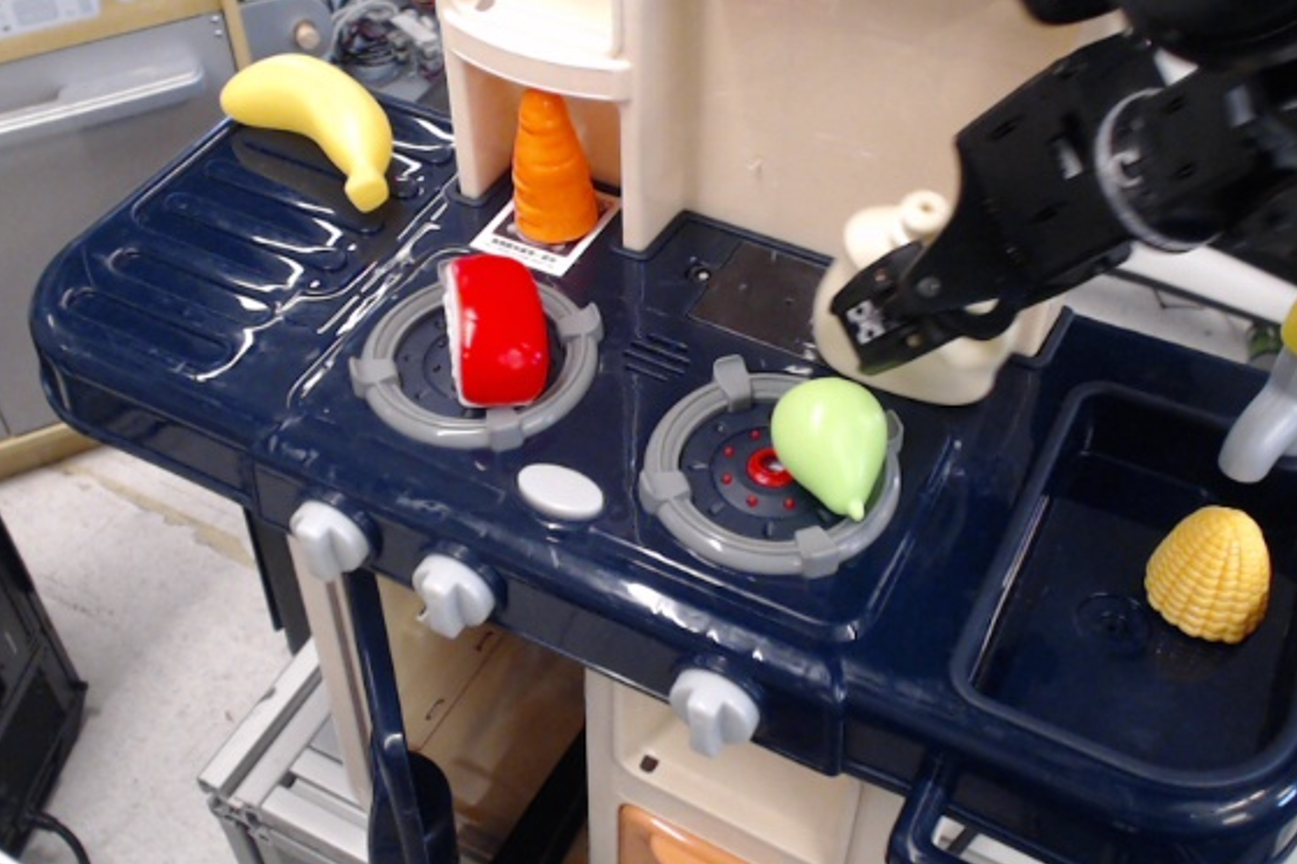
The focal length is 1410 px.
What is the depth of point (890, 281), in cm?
38.0
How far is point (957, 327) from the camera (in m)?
0.38
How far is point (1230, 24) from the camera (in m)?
0.23
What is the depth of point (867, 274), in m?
0.39
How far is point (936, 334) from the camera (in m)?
0.37
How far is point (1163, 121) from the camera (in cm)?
32.7
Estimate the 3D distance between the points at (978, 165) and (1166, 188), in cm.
5.9
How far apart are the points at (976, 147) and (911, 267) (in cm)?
3.6
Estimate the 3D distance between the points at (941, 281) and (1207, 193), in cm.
6.8
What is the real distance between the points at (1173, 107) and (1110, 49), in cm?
2.7
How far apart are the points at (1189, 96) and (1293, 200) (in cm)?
3.4
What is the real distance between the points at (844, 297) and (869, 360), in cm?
2.3
